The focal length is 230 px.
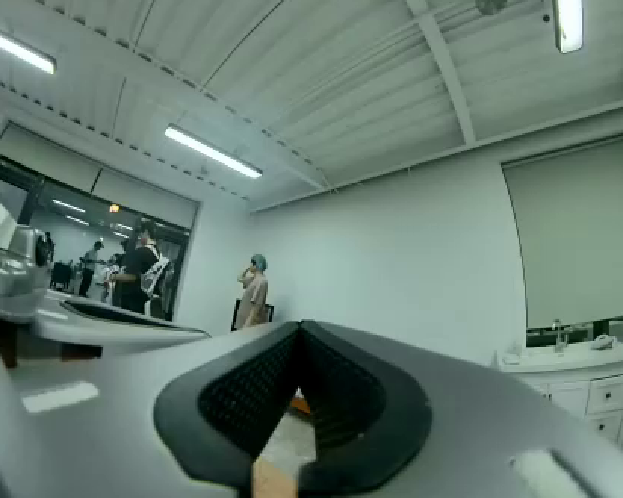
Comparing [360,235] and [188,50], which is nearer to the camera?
[188,50]

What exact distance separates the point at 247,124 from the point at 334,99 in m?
0.94

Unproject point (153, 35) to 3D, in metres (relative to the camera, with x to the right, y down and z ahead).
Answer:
(-1.204, -1.562, 1.033)

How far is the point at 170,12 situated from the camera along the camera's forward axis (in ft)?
2.90

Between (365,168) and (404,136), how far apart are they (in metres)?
0.61

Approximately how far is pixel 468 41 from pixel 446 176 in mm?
1266

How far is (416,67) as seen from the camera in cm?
127.4

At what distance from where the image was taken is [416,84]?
55.90 inches

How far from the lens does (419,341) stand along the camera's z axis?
1.96 m

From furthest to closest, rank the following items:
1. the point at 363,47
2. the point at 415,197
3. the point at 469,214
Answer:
the point at 415,197 → the point at 469,214 → the point at 363,47

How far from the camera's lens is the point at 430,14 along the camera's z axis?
0.76 meters

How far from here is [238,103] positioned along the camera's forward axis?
1788 millimetres

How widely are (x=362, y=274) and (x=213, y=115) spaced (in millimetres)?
2217

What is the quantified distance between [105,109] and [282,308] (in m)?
3.45

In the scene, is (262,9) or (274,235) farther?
(274,235)

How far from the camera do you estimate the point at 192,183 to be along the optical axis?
11.174 ft

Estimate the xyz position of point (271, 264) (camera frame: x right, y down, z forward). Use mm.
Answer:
(-625, 245, 3573)

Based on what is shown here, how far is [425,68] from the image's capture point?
1271 mm

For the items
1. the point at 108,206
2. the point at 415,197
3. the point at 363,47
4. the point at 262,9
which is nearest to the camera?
the point at 262,9

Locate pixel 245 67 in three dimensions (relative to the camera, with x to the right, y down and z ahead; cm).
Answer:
(-51.4, -140.8, 139.9)

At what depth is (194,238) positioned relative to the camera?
11.357ft

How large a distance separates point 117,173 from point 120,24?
2.42m

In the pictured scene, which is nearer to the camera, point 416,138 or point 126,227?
point 416,138
